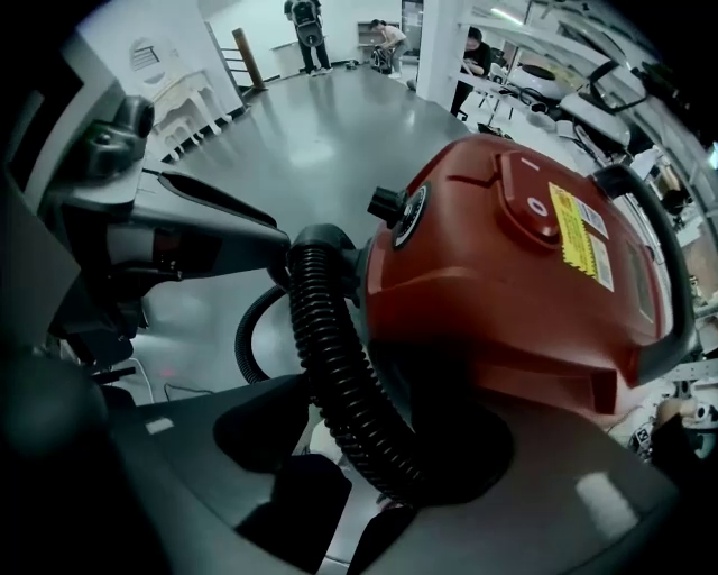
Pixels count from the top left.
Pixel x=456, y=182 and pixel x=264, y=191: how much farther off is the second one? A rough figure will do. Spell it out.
fifty-nine centimetres
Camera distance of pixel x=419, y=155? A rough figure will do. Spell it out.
sixty-four centimetres
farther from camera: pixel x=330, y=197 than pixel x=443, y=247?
yes
